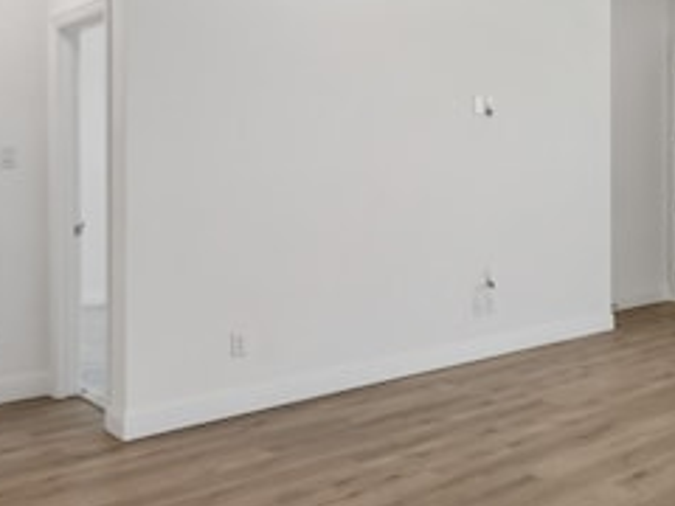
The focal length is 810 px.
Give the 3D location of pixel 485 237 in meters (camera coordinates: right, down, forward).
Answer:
(1.01, -0.10, 5.45)

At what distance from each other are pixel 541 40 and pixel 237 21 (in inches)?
90.9

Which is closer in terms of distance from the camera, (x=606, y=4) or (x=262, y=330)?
(x=262, y=330)

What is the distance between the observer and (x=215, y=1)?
14.3 ft

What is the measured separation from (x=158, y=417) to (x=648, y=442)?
7.77ft

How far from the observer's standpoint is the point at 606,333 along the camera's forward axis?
19.7 ft

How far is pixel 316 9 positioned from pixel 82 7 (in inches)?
46.7

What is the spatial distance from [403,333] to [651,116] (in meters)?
3.64

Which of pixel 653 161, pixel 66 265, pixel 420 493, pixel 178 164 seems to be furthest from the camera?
pixel 653 161

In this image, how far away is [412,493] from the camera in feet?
11.0

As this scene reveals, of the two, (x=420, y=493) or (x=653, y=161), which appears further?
(x=653, y=161)

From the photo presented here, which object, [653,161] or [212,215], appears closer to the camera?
[212,215]

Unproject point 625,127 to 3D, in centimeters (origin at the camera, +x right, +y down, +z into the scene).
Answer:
(263, -114, 699)

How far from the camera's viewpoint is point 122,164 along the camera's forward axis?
167 inches

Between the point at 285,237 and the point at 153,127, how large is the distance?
0.90 metres

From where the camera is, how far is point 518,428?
4.01m

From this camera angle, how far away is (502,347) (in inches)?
218

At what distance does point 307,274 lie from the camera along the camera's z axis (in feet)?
15.6

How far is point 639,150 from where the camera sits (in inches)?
280

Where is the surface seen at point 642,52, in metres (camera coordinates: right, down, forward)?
(2.83, -1.88, 7.02)

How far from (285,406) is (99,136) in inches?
174

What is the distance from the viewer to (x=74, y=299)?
5220 mm

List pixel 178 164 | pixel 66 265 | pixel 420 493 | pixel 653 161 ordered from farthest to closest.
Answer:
pixel 653 161, pixel 66 265, pixel 178 164, pixel 420 493
